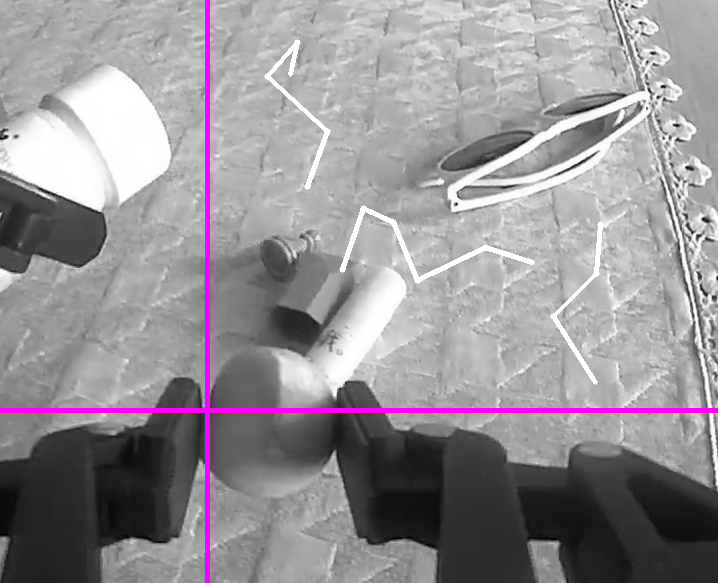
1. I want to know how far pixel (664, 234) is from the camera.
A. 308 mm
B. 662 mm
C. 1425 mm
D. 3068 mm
A
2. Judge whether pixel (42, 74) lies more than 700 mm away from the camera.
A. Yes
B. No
B
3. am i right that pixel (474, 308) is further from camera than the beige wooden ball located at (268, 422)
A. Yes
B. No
A
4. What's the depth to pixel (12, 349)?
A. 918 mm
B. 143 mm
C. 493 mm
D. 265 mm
D
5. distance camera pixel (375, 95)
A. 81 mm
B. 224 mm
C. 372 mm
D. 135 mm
C
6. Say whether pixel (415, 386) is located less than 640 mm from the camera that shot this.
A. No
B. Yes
B
